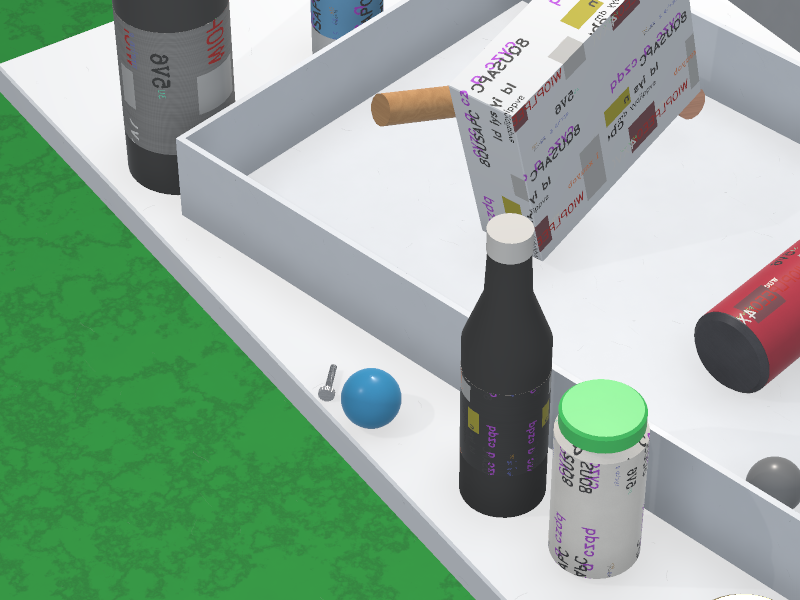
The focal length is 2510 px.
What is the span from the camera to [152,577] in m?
2.880

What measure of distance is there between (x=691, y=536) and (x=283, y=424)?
4.662 ft

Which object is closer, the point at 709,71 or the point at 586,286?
the point at 586,286

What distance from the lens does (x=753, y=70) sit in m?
2.000

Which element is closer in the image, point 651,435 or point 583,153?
point 651,435

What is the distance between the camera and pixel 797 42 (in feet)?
10.565

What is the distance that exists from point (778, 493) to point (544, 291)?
0.923 feet

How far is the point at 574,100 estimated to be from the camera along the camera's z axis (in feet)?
5.918

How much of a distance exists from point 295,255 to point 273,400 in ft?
4.102

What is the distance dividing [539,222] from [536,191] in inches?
1.25

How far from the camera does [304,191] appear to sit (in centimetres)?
196.3

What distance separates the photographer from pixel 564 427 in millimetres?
1585

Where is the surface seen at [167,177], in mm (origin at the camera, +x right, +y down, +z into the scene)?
(-181, -96, 1954)

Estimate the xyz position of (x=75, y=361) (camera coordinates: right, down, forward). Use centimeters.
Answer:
(-40.8, 7.7, 315.4)

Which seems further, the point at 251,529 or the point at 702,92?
the point at 251,529

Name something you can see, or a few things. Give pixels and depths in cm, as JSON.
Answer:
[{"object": "ball", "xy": [777, 479], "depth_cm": 167.3}]

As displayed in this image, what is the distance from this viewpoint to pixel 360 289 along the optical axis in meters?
1.822

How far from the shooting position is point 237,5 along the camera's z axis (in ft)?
7.084
